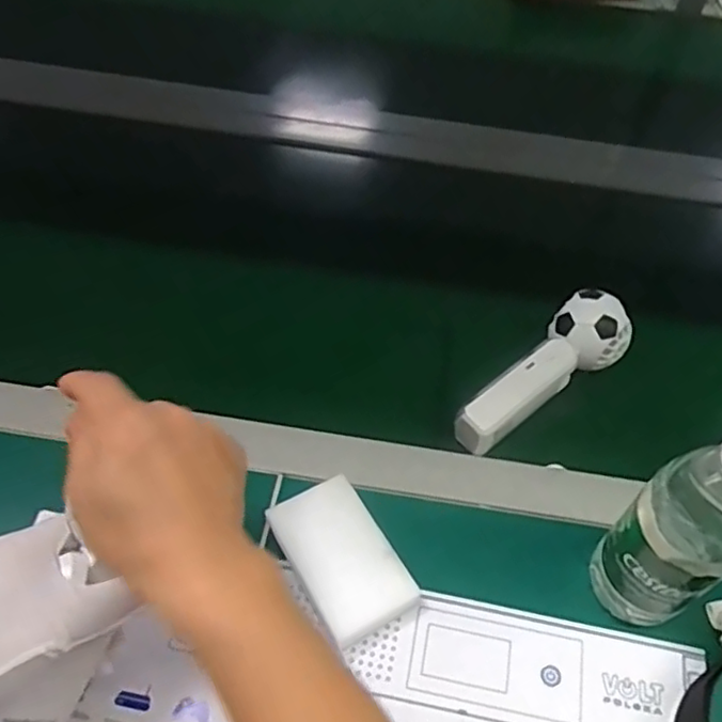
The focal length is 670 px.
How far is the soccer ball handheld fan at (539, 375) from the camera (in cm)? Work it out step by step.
Endpoints: (620, 300), (468, 453)
Real size ≈ 16.5 cm
Size in the image = √((620 - 468)² + (453 - 300)²) = 216 px
Distance from the camera = focal length · real size / size in the image = 670 · 16.5 / 216 = 51.2 cm
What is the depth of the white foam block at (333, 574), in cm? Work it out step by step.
Endpoints: (303, 492), (383, 627)
Real size ≈ 10.3 cm
Size in the image = √((383 - 303)² + (627 - 492)²) = 157 px
Distance from the camera = focal length · real size / size in the image = 670 · 10.3 / 157 = 44.0 cm
